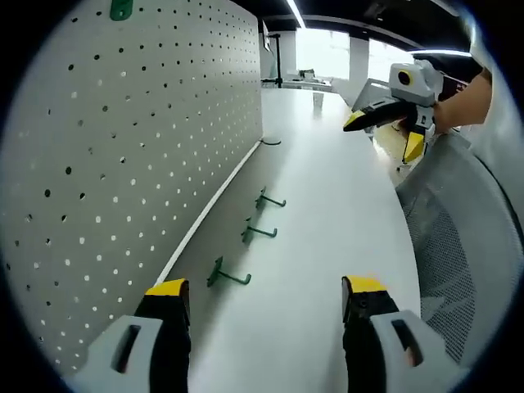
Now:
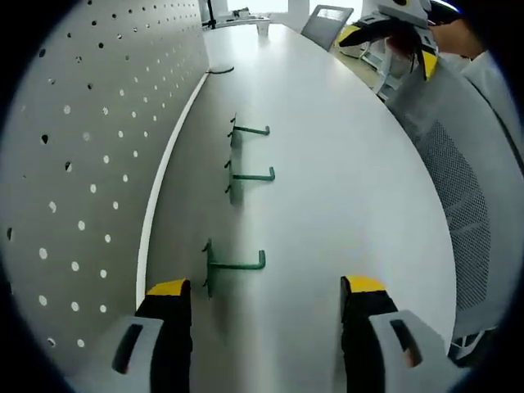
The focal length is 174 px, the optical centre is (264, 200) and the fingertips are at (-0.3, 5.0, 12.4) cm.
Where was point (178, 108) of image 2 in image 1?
[223, 170]
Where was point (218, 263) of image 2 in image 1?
[222, 271]
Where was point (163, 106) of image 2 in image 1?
[209, 162]
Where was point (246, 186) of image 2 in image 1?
[255, 235]
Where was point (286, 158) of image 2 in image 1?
[293, 224]
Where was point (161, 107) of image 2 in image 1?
[207, 162]
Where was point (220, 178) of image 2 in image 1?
[241, 226]
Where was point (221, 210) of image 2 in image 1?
[234, 244]
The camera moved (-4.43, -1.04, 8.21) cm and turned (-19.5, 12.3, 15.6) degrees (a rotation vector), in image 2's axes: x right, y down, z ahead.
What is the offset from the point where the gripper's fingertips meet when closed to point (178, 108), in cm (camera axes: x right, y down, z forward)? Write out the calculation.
Same point in image 1: (223, 170)
Lens distortion: too large to triangulate
Depth by eye ≈ 19.1 cm
Right of the camera ≈ -11.8 cm
Down from the camera ≈ -12.5 cm
From the fingertips = (right, down, depth) - fingertips = (-11.8, -12.5, 19.1) - (-0.3, 5.0, 12.4) = (-11.5, -17.5, 6.7) cm
Would closing now pinch that exact spot? no
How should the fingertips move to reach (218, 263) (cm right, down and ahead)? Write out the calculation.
Same point in image 1: (222, 271)
Lens distortion: too large to triangulate
Depth by eye ≈ 12.4 cm
Right of the camera ≈ -3.5 cm
Down from the camera ≈ 4.9 cm
From the fingertips = (right, down, depth) - fingertips = (-3.5, 4.9, 12.4) - (-0.3, 5.0, 12.4) = (-3.2, -0.1, 0.0) cm
Would closing now pinch that exact spot? maybe
